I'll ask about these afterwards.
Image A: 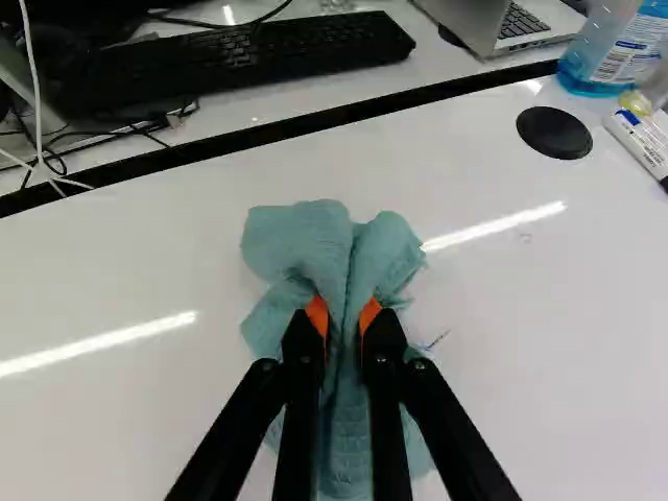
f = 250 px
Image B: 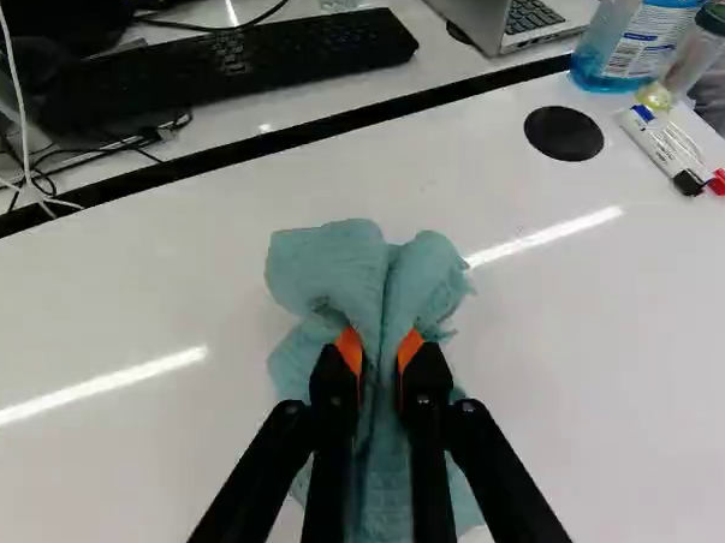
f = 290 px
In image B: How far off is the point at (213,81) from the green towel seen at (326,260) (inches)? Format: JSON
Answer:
{"result_in": 12.8}
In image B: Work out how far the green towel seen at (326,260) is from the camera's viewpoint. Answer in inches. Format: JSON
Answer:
{"result_in": 5.9}
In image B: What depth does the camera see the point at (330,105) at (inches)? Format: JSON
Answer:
{"result_in": 14.2}
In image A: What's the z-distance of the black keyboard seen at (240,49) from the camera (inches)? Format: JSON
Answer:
{"result_in": 12.1}
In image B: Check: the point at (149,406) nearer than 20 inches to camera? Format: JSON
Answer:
{"result": true}
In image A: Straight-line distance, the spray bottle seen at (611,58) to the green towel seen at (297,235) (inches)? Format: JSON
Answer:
{"result_in": 16.8}
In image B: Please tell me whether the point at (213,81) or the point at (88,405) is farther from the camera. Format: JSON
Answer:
{"result": "point at (213,81)"}
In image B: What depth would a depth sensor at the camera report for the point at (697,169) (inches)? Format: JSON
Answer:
{"result_in": 10.8}
